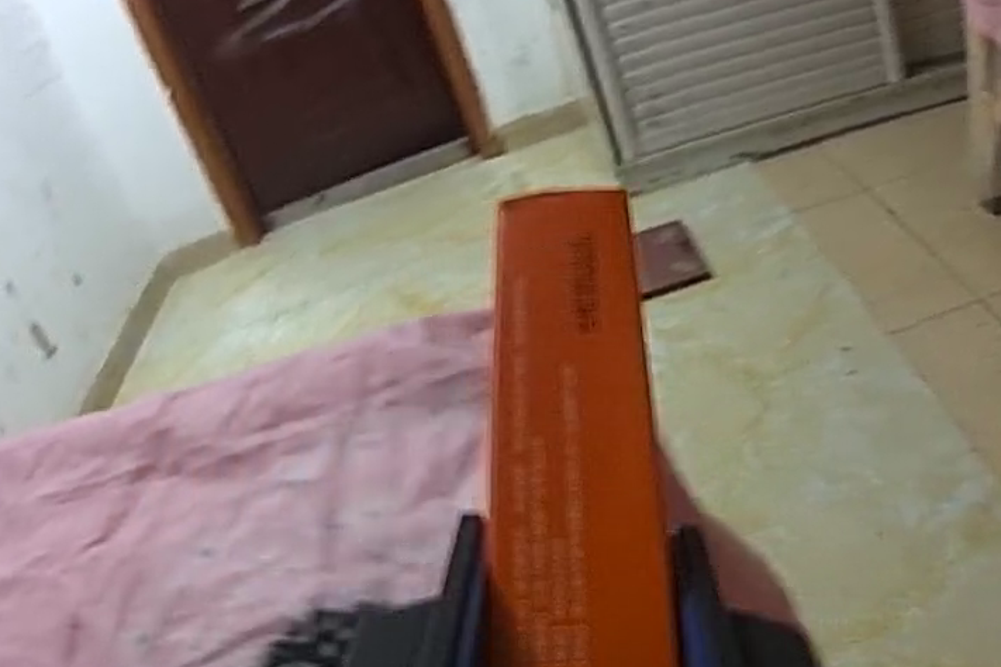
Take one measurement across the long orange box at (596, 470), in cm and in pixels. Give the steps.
Physical span ≈ 2.3 cm
Edges: (486, 473), (657, 469)
Span in the image = √((657 - 486)² + (473 - 469)²) = 171 px
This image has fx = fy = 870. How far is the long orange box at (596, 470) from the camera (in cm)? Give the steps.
Depth = focal length · physical span / span in the image = 870 · 2.3 / 171 = 11.7 cm
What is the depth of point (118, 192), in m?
2.474
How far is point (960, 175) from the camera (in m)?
1.764
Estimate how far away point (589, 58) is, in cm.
192.7
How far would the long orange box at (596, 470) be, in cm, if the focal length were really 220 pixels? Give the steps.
Depth = focal length · physical span / span in the image = 220 · 2.3 / 171 = 3.0 cm
